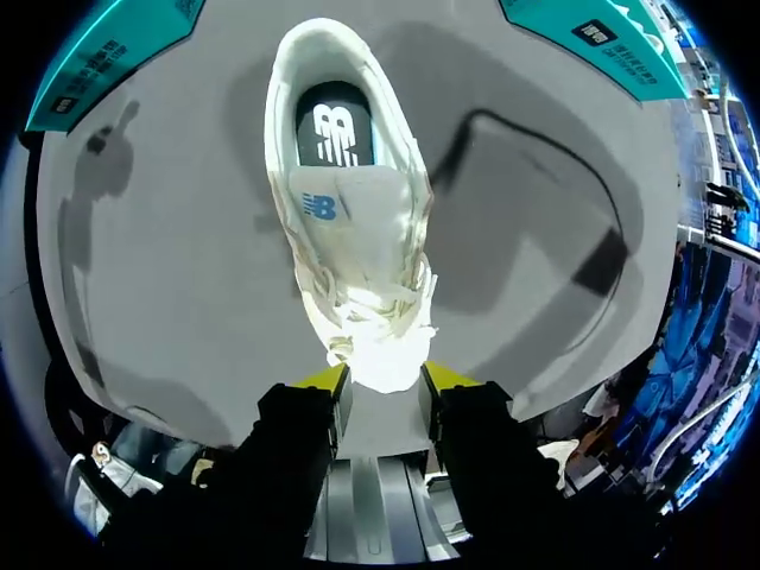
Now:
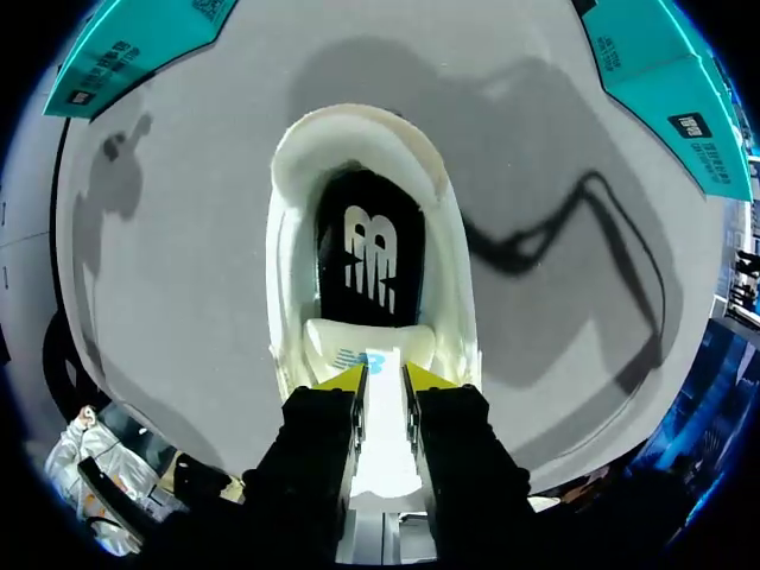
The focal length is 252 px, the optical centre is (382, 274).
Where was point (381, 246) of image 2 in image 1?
[342, 126]
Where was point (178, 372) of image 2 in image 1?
[174, 328]
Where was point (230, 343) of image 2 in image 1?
[224, 267]
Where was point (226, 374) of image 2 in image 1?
[221, 306]
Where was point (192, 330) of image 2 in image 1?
[187, 269]
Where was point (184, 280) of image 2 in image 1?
[179, 222]
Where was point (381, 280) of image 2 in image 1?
[345, 149]
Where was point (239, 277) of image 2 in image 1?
[230, 198]
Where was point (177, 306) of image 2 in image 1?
[172, 251]
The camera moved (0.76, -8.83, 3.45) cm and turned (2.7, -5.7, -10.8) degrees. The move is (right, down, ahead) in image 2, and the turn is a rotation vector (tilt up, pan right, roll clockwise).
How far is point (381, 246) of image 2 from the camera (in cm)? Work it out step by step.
Same point in image 1: (342, 126)
Lens distortion: too large to triangulate
Depth ≈ 13.4 cm
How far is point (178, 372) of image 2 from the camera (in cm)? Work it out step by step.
Same point in image 1: (174, 328)
Lens distortion: too large to triangulate
Depth ≈ 21.3 cm
